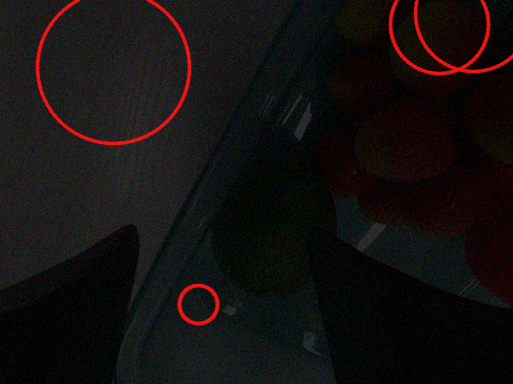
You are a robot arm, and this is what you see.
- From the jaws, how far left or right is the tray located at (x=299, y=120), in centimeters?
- 4.3 cm right
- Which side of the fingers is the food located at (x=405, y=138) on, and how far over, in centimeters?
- 7.4 cm right
